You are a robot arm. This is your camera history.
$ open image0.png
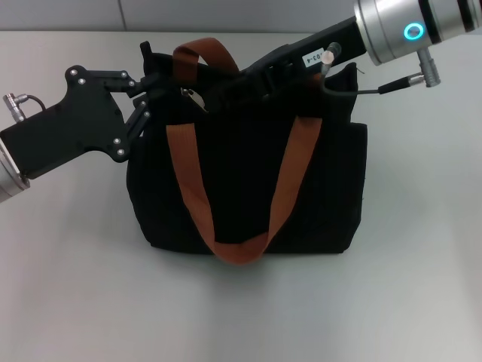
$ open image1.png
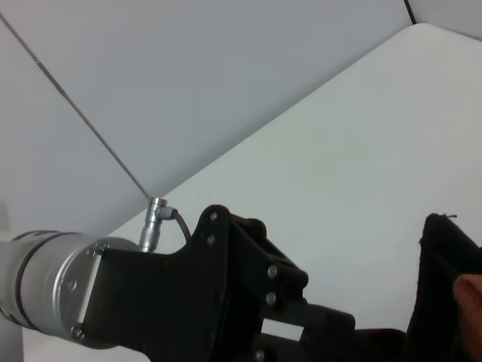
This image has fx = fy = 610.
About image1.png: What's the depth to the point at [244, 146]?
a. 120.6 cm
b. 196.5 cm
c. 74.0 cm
c. 74.0 cm
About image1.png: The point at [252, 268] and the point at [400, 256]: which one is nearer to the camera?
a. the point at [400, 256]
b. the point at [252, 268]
b. the point at [252, 268]
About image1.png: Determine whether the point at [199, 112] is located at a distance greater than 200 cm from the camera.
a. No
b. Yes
a. No
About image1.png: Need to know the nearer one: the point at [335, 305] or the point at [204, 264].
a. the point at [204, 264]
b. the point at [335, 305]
a. the point at [204, 264]
